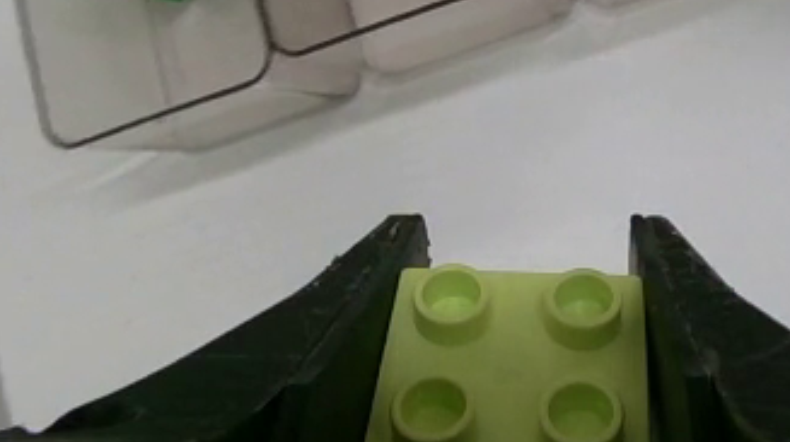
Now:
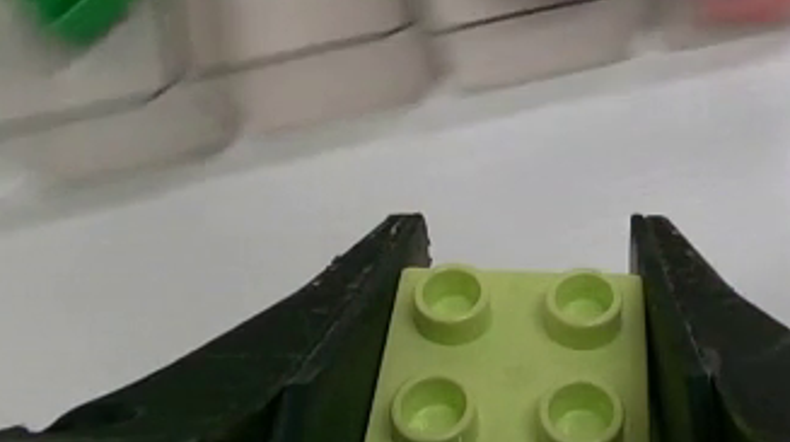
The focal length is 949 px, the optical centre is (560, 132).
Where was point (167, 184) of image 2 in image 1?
[297, 142]
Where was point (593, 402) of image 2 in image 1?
moved
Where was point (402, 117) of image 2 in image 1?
[538, 42]
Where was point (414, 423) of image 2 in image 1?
moved
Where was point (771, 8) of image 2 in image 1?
out of view
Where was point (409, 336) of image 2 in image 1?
on the gripper
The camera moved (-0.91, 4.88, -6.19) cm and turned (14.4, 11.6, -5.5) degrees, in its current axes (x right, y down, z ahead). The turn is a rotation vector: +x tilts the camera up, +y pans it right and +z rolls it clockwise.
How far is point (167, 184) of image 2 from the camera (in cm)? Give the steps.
Match in image 1: (297, 142)
Lens distortion: small
Without the rotation = (297, 142) rotated by (-14.4, -11.6, 5.5) degrees = (49, 359)
Shift in y = 359 − 184 = 175 px
Pixels from centre = 359 − 132 = 227 px
Depth = (focal length × move down − pixels from centre × move ahead) / shift = (949 × 4.88 − 227 × (-6.19)) / 175 = (4631.12 − (-1405.13)) / 175 = 6036.25 / 175 = 34.5 cm
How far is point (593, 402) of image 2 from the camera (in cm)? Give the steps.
Match in image 1: it moved, so can't triangulate
Depth by eye ≈ 10.4 cm
